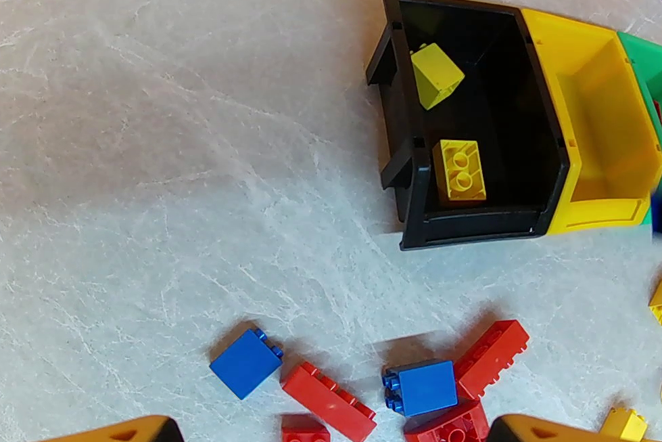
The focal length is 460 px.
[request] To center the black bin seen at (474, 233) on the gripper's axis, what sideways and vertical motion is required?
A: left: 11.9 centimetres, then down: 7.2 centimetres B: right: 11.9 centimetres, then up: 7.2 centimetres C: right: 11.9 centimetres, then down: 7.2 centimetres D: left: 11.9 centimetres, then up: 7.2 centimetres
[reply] C
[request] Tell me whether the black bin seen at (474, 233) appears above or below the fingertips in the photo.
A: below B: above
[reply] B
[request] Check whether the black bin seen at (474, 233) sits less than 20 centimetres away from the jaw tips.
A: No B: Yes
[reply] A
